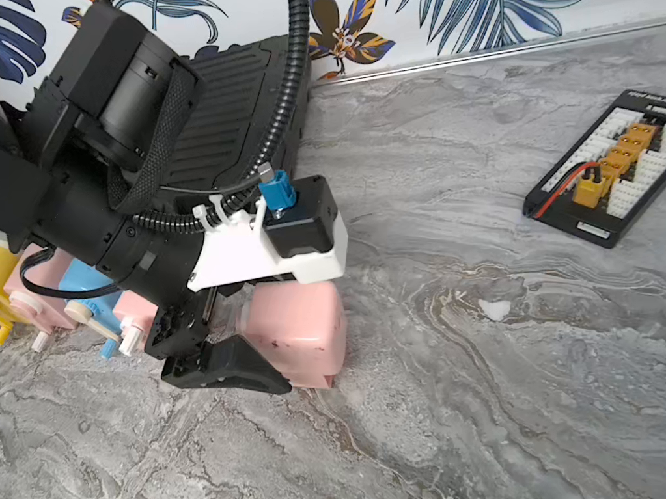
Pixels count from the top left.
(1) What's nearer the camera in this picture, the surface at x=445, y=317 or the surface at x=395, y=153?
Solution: the surface at x=445, y=317
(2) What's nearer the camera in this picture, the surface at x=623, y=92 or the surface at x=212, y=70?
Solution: the surface at x=623, y=92
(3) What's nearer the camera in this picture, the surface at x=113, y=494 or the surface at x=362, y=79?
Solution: the surface at x=113, y=494
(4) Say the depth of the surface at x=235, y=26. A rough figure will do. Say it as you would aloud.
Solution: twenty-five inches
